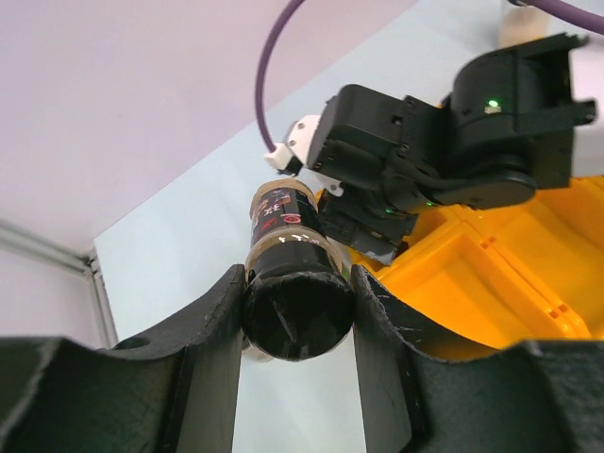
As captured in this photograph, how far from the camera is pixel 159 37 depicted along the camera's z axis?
50.8 centimetres

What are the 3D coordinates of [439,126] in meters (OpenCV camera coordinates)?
(0.091, -0.069, 0.249)

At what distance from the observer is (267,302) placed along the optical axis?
11.5 cm

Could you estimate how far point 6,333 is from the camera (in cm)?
51.4

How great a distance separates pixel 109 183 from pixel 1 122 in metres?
0.173

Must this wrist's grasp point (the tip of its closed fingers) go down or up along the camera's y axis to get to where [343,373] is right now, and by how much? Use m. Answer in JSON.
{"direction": "down", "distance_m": 0.159}

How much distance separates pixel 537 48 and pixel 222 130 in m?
0.552

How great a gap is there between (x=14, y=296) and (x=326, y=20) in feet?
2.184

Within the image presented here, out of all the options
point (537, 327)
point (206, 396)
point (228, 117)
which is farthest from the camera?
point (228, 117)

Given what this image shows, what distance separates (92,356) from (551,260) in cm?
49.4

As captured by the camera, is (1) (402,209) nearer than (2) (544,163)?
No

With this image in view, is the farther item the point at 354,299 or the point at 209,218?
the point at 209,218

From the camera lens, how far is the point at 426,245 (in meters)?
0.404

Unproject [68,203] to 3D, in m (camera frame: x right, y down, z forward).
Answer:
(-0.407, -0.045, 0.628)

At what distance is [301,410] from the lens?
0.449m

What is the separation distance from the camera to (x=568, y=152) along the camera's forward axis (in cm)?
18.9

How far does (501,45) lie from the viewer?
1.819ft

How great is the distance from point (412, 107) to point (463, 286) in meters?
0.275

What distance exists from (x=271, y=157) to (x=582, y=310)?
14.55 inches

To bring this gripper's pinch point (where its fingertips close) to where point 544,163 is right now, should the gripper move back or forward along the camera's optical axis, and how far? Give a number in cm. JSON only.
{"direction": "forward", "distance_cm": 5.0}

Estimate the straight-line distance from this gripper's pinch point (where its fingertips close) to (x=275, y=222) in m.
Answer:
0.025

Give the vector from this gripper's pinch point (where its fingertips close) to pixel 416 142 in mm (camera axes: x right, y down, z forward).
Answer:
(74, -74, 89)

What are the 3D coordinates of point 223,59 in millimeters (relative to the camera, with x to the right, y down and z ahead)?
(-129, -266, 576)

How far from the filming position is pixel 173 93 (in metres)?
0.577

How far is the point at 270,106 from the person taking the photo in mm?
684

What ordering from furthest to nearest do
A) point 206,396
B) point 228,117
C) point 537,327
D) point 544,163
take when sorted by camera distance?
point 228,117 > point 537,327 > point 544,163 > point 206,396

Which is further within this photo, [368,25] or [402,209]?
[368,25]
